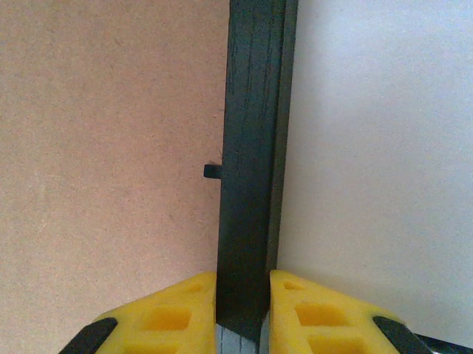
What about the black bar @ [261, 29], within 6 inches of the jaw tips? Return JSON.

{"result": true}

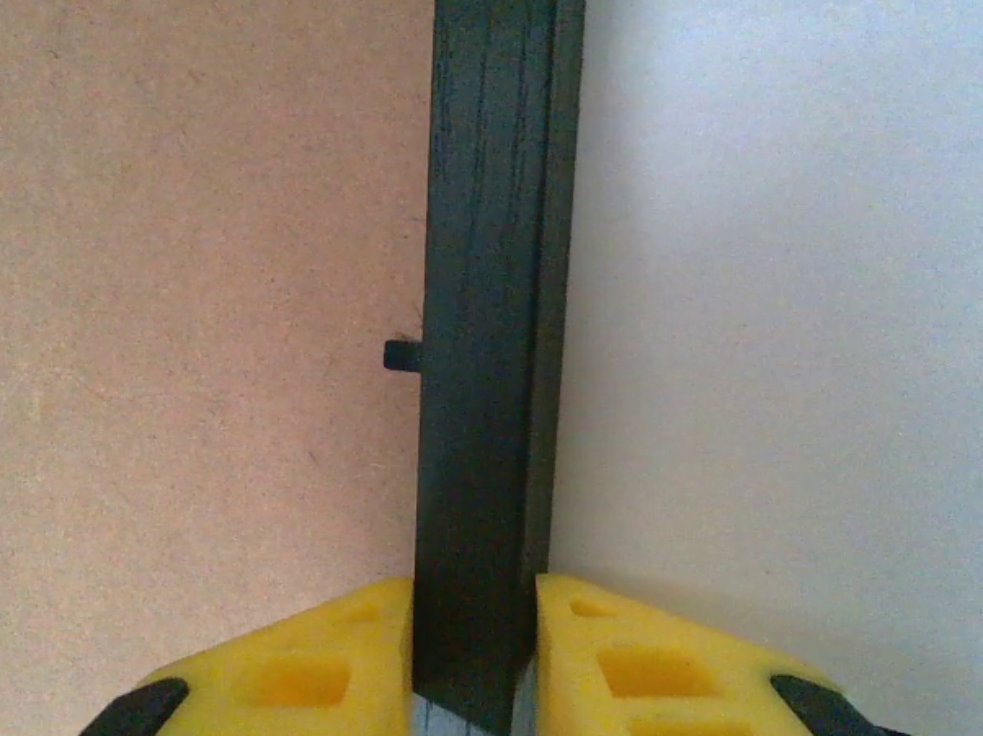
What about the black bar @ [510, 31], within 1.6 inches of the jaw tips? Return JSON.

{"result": false}

